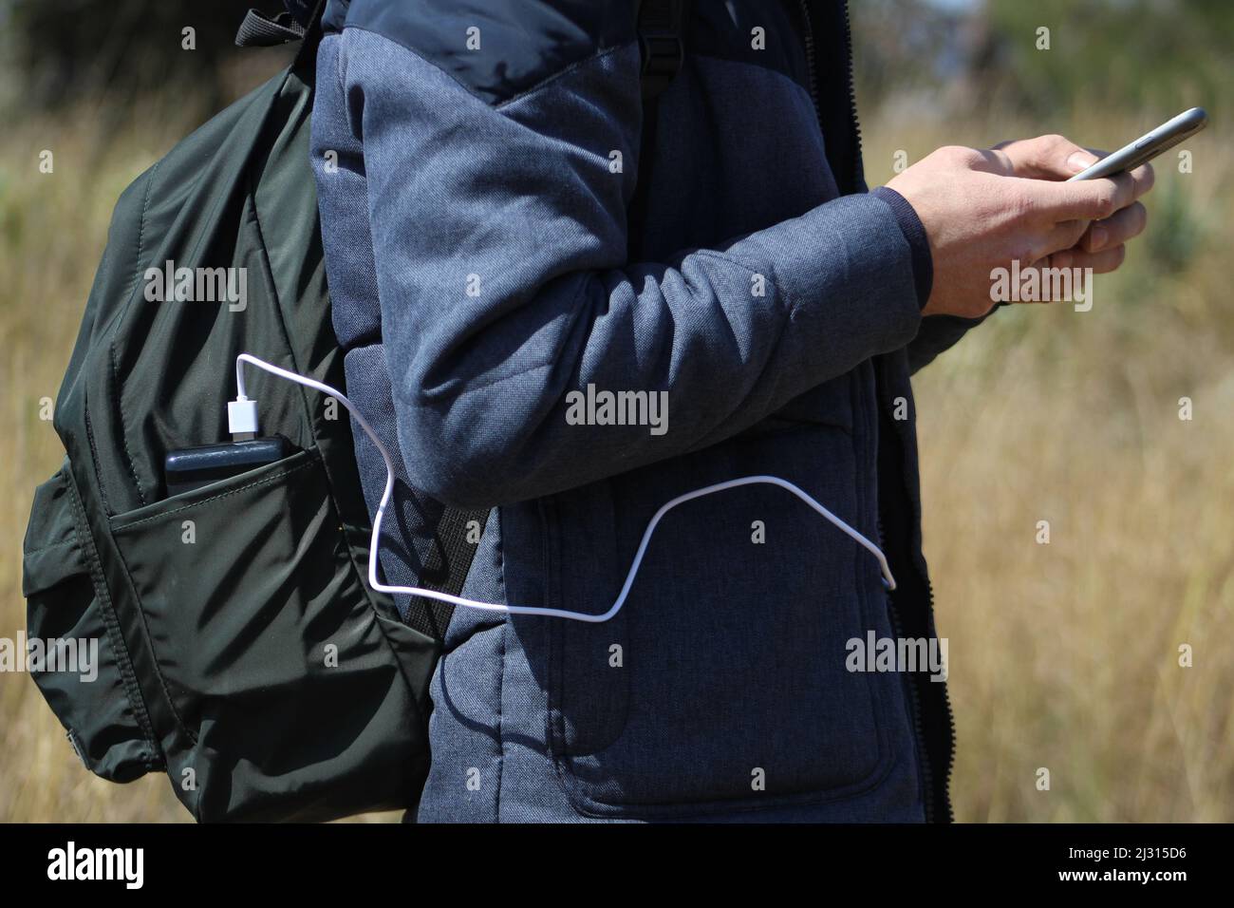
**How distant is the jacket zipper at (930, 629) from the white charging cable at (247, 423), in cm? Return JSON.**
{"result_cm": 42.0}

**Give an estimate of the distance between the black power bank at (218, 463) and the sleeve cuff at (913, 241). (Unit: cm) Return JSON.**
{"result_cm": 40.8}

